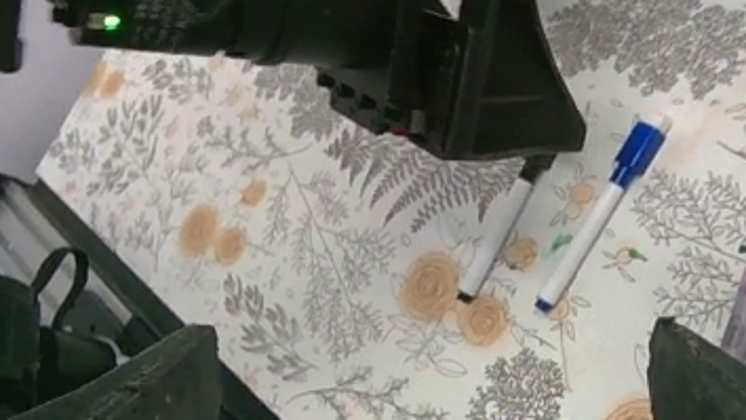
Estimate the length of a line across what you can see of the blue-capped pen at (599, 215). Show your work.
Physical span: about 11.2 cm
Edges: (543, 310), (660, 115)
Apparent span = sqrt((660 - 543)^2 + (310 - 115)^2) = 227 px
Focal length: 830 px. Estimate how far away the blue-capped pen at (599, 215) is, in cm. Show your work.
Distance from the camera = focal length * physical span / apparent span = 830 * 11.2 / 227 = 41.0 cm
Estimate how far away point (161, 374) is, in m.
0.117
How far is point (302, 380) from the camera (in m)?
0.487
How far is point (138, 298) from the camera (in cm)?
60.3
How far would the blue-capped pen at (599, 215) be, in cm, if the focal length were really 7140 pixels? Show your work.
Distance from the camera = focal length * physical span / apparent span = 7140 * 11.2 / 227 = 352.3 cm
